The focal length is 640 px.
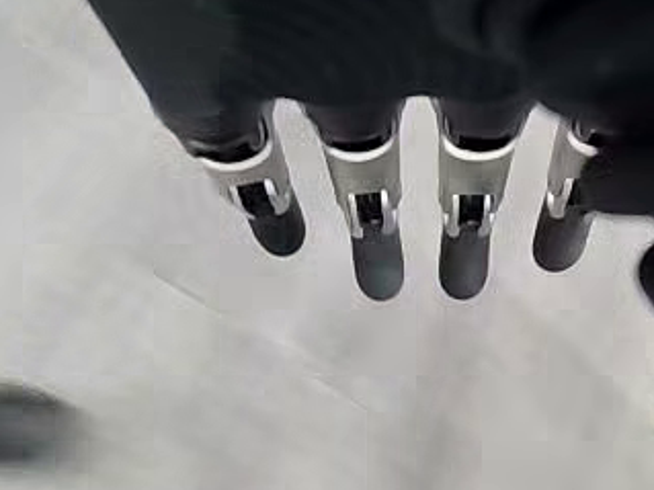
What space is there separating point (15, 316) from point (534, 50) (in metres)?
0.562

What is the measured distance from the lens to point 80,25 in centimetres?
63.1

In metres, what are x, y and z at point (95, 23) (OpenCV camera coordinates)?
(-0.191, -0.180, 0.637)

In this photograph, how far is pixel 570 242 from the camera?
0.632ft

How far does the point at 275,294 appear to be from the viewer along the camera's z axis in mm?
639

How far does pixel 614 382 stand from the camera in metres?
0.779

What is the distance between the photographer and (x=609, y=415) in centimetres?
76.6

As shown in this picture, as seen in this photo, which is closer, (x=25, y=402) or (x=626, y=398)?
(x=25, y=402)

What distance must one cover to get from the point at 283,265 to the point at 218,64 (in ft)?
1.822

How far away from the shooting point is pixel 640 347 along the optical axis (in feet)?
2.653

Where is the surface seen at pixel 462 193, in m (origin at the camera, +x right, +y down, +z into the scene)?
(0.032, -0.012, 0.156)

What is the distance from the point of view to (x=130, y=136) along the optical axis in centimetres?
62.4

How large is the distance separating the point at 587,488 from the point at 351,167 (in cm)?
73.8

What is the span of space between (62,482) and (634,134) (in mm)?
574

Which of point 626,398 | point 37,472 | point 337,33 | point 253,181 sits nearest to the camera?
point 337,33

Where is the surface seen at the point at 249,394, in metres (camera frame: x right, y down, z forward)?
(-0.074, 0.141, 0.608)

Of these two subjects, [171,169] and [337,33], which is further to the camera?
[171,169]

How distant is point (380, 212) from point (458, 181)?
2.1 centimetres

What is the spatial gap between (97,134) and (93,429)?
0.823ft

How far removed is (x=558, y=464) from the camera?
721 millimetres

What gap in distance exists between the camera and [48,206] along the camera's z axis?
1.926 ft

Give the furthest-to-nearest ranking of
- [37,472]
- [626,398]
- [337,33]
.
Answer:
1. [626,398]
2. [37,472]
3. [337,33]

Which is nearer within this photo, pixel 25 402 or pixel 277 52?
pixel 277 52
